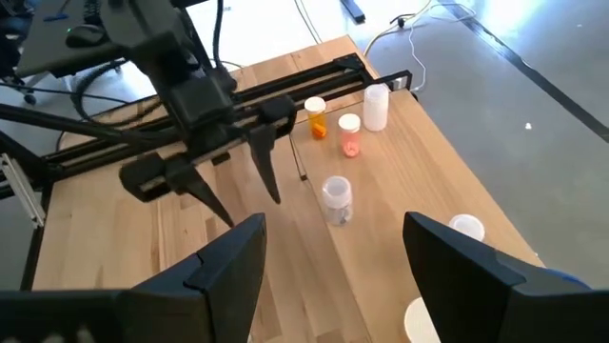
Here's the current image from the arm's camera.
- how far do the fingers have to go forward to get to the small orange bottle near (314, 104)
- 32.6 cm
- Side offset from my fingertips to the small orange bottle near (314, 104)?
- 0.7 cm left
